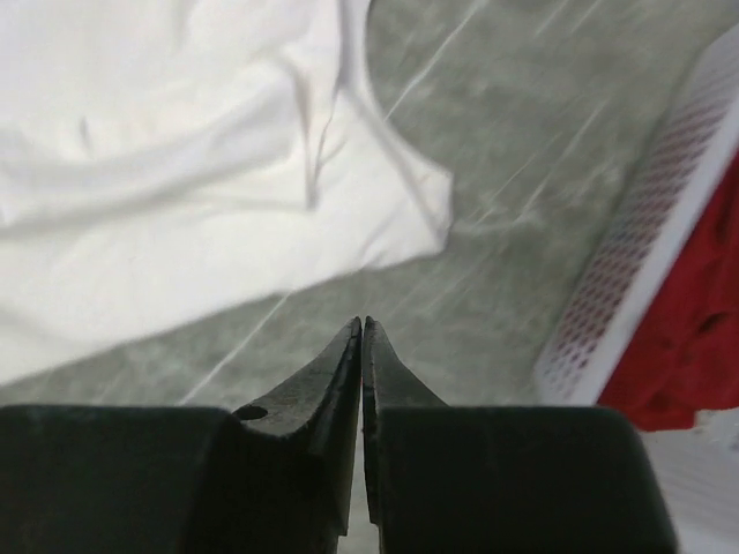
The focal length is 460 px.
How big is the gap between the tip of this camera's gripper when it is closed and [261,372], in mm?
197

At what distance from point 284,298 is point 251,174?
0.281 feet

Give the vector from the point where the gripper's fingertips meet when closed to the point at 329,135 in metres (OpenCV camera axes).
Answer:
(-0.027, -0.109, 0.147)

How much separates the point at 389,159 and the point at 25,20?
0.225 meters

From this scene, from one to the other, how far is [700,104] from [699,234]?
0.079 meters

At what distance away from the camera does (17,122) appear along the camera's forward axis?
26.6 centimetres

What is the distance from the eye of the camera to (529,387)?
1.176ft

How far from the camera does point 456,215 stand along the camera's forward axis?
1.051 ft

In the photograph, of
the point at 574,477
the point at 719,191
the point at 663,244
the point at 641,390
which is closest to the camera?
the point at 574,477

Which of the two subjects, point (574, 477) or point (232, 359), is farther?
point (232, 359)

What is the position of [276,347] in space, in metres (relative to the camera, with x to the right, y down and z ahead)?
(-0.072, 0.052, 0.320)

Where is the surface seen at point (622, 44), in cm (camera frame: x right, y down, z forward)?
(17.0, -16.0, 31.2)

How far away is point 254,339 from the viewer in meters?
0.317

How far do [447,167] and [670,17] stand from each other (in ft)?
0.619

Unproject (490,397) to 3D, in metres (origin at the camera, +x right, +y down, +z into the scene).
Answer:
(0.088, 0.097, 0.355)

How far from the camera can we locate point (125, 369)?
1.008ft

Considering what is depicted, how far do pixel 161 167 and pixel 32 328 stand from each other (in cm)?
13.5

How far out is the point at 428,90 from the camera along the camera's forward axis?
0.299m

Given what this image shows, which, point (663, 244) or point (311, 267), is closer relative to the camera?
point (663, 244)

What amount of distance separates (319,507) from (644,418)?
0.340 meters

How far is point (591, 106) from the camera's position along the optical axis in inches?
12.53

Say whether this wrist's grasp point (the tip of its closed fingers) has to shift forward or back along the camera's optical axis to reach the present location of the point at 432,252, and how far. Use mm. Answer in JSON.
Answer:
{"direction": "forward", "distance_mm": 174}

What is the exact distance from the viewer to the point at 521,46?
0.302 meters

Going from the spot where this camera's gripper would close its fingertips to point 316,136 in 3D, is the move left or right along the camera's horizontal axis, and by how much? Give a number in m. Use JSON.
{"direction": "left", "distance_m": 0.035}

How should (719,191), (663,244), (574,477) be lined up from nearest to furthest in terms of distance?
(574,477)
(663,244)
(719,191)

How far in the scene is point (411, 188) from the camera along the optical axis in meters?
0.312

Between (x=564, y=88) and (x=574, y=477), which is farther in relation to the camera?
(x=564, y=88)
